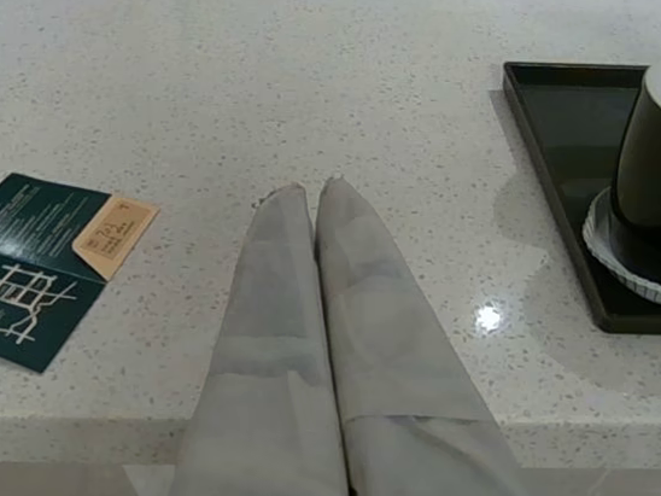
Along the viewing direction, how far away is the point at (75,308)? Roughly is fine.

38 cm

I'd like the distance from the camera to the point at (241,89). Roughly is fine.

55 cm

How far does the point at (151,450) lie from the point of view of this shot? Roughly is fine.

35 cm

Of the point at (6,45) and the point at (478,345), which lies nearer to the camera?

the point at (478,345)

Range to the point at (152,85)? Roughly is fine.

55 cm

Please report the distance between the lens and the point at (442,15). Roughly is fine.

66 cm

Give me the direct distance from the point at (6,45) to the point at (152,85). Roughly is fine.

13 cm

